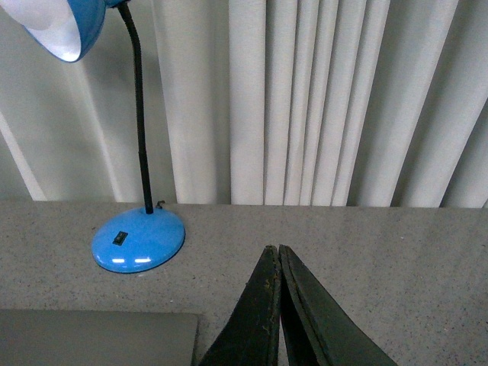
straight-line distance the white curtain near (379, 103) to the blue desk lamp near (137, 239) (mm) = 419
